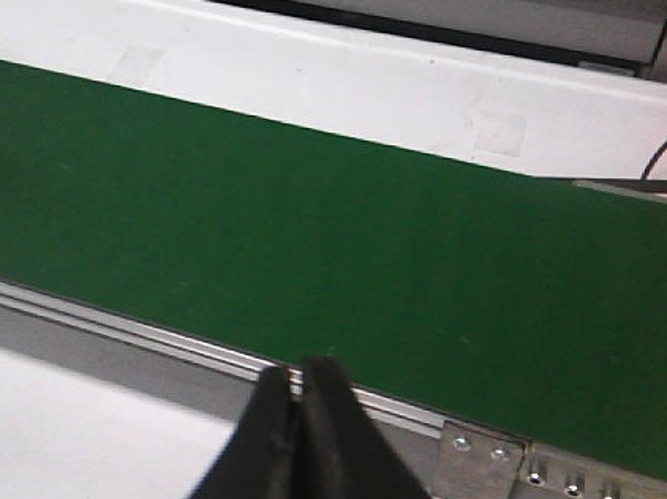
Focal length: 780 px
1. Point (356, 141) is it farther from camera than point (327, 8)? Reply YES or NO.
NO
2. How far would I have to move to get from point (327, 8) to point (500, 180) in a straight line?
Around 0.271m.
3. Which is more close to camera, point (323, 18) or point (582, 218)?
Should be point (582, 218).
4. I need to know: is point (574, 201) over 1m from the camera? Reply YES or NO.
NO
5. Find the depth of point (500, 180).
The depth is 0.415m.
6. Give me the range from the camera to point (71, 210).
Roughly 0.397m.
